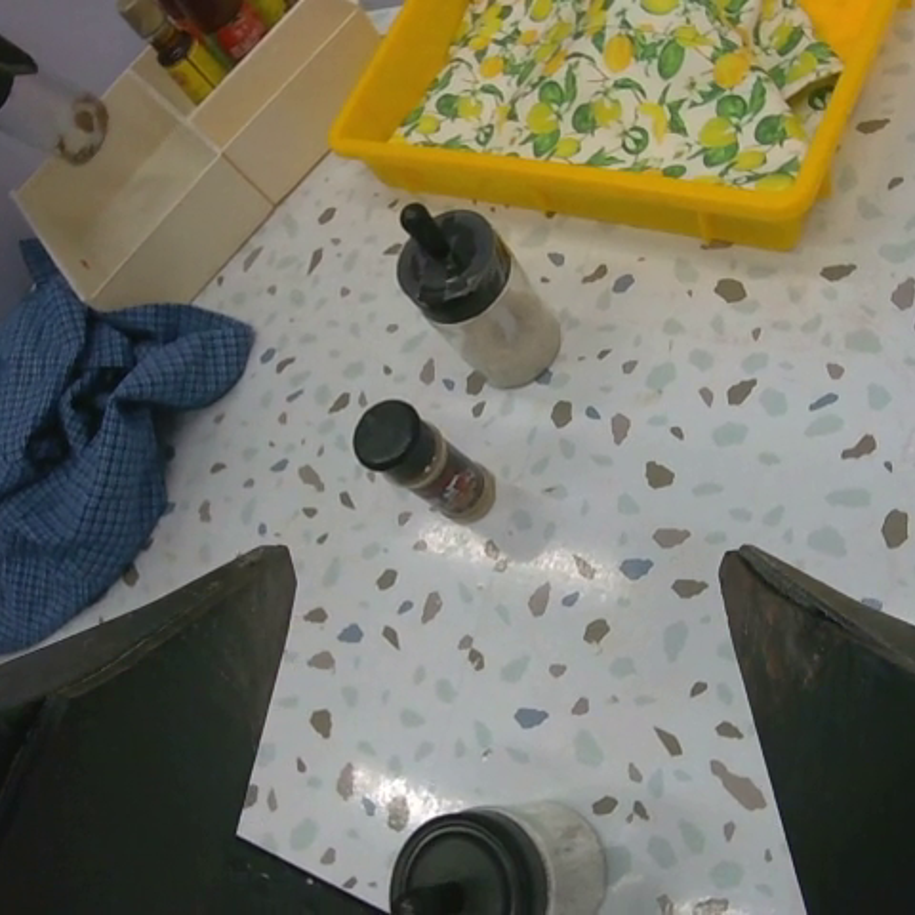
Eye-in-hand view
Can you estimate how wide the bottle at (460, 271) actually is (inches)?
About 2.3 in across.
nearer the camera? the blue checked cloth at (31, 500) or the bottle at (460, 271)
The bottle.
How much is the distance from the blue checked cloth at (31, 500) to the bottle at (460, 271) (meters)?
It's about 0.399 m.
